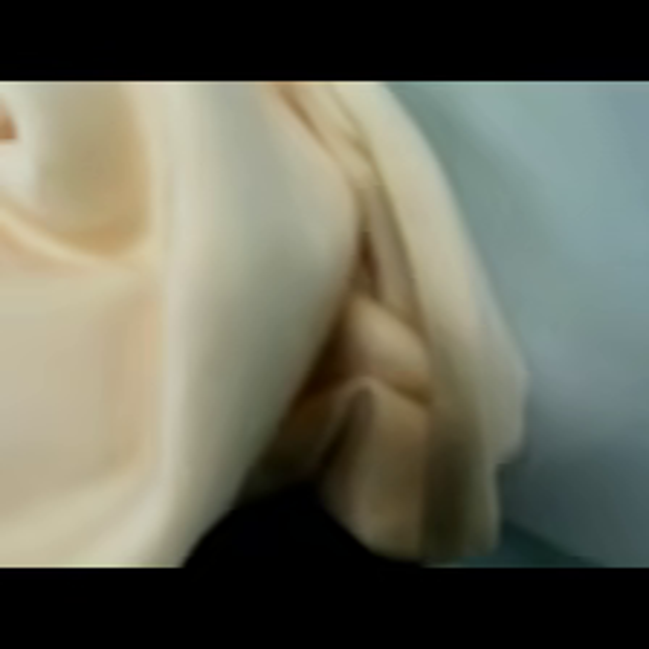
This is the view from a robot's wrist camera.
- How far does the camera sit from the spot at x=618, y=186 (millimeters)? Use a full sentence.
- The depth of the spot at x=618, y=186 is 87 millimeters.
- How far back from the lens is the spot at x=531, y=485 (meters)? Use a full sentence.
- Seen from the camera, the spot at x=531, y=485 lies at a depth of 0.114 meters.
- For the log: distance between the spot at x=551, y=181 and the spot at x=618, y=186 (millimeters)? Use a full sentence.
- The distance separating the spot at x=551, y=181 and the spot at x=618, y=186 is roughly 8 millimeters.
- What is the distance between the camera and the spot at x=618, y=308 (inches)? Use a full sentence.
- Measured from the camera, the spot at x=618, y=308 is 3.6 inches away.
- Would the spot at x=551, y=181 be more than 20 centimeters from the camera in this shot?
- no
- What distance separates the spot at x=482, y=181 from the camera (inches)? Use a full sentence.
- The spot at x=482, y=181 sits 3.8 inches from the camera.
